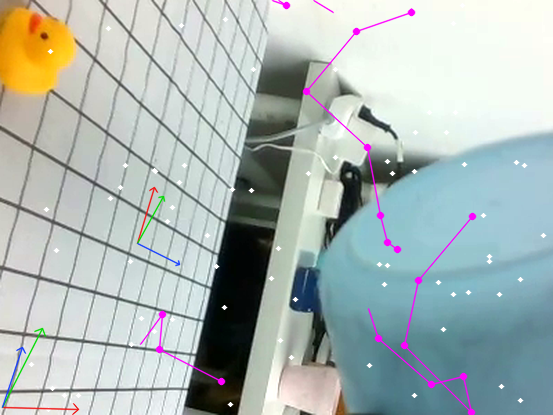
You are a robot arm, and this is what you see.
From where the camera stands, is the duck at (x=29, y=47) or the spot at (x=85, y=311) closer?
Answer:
duck at (x=29, y=47)
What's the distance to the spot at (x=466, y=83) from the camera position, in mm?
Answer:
1136
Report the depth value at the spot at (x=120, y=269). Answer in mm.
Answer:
675
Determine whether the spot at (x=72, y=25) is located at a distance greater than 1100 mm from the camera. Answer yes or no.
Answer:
no
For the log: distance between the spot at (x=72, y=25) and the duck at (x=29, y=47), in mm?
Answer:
99
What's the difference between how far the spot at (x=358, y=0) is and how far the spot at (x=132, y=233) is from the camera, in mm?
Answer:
286
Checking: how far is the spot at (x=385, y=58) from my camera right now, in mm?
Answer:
1122
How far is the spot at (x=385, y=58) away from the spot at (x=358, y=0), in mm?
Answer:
160
